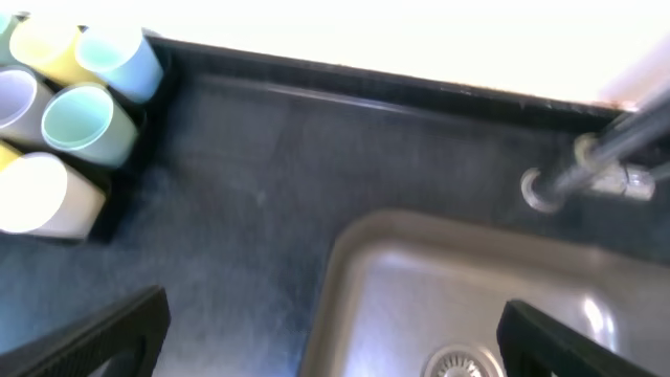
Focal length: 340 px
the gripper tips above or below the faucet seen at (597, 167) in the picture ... below
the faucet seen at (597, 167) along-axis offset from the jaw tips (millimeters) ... 204
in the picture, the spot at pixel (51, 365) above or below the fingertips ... below
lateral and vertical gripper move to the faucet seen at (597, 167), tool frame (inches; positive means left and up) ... [-8.8, -1.7]
